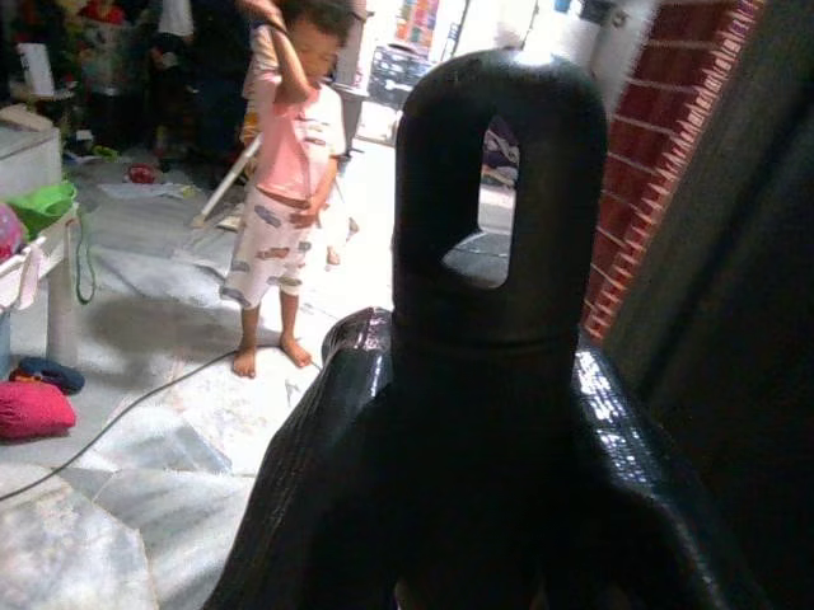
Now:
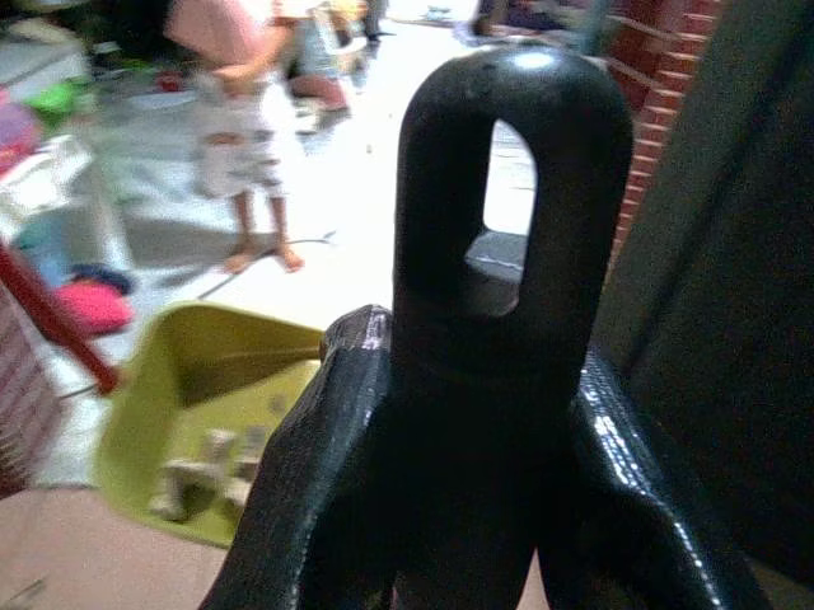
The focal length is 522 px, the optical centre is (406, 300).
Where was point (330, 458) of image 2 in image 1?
on the gripper
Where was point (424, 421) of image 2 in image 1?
on the gripper
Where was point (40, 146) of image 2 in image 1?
[20, 249]
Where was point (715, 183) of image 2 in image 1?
[655, 357]
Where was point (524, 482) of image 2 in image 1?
on the gripper
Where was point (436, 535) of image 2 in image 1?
on the gripper
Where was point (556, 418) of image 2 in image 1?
on the gripper
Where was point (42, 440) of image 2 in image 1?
out of view
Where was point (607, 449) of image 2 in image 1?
on the gripper
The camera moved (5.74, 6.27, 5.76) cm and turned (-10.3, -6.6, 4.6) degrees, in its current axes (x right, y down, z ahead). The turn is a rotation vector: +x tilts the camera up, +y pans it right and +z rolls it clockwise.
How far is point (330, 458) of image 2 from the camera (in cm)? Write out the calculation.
In image 1: it moves with the camera, so can't triangulate
Depth by eye ≈ 5.8 cm
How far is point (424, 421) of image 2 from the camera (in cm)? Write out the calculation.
In image 1: it moves with the camera, so can't triangulate
Depth by eye ≈ 6.2 cm
